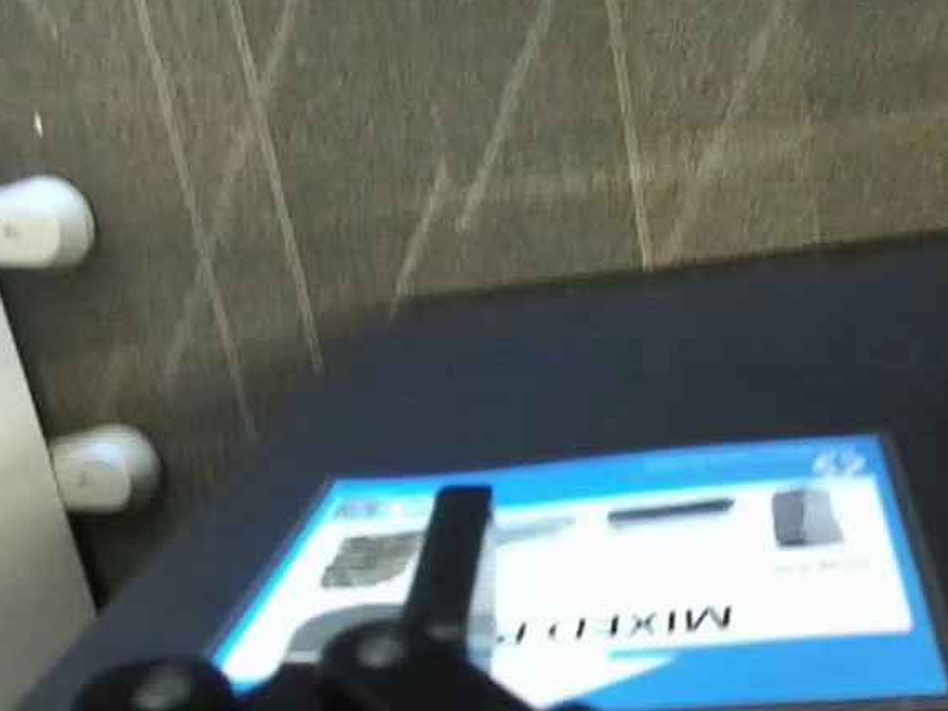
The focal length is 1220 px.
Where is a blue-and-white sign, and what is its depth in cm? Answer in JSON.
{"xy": [692, 651], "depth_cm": 44.4}
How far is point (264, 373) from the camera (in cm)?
111.4
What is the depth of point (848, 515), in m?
0.524
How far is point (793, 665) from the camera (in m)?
0.426
